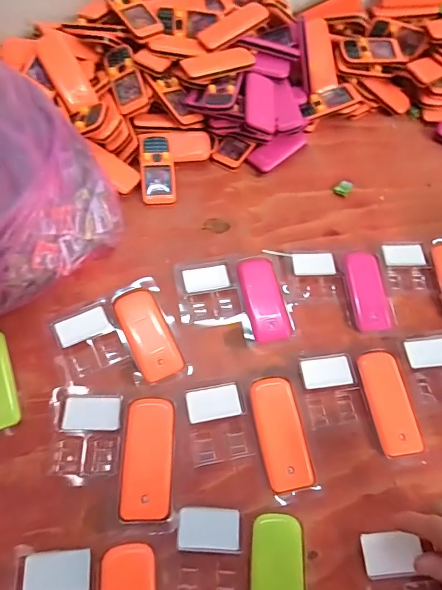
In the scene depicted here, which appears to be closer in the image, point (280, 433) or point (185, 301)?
point (280, 433)

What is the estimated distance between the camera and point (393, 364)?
0.420 meters

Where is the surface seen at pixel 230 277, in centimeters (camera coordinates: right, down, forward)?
(1.1, -2.2, 46.5)

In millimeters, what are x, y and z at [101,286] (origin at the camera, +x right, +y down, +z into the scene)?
(-145, -11, 463)

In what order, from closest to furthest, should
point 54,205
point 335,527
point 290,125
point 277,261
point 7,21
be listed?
point 335,527 < point 54,205 < point 277,261 < point 290,125 < point 7,21

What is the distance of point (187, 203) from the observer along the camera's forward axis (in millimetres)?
533

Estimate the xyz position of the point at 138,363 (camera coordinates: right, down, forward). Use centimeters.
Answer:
(-8.7, 7.2, 40.6)

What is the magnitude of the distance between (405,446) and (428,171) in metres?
0.436

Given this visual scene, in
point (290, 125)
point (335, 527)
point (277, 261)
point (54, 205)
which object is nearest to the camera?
point (335, 527)

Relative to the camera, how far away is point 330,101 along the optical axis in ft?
2.028

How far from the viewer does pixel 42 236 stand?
15.78 inches

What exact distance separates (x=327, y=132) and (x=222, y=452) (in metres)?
0.511

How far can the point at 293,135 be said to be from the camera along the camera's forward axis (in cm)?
59.9

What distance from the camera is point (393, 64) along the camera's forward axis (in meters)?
0.621

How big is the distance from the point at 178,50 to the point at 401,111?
0.382m

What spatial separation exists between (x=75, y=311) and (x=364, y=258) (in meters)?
0.356

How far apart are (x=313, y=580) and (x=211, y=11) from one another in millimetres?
727

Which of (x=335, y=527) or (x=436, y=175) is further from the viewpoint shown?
(x=436, y=175)

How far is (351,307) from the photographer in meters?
0.463

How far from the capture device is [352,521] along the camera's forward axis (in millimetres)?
355

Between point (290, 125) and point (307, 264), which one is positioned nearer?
point (307, 264)

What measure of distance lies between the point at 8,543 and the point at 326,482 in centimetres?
29.1

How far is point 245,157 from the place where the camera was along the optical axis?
0.581 m
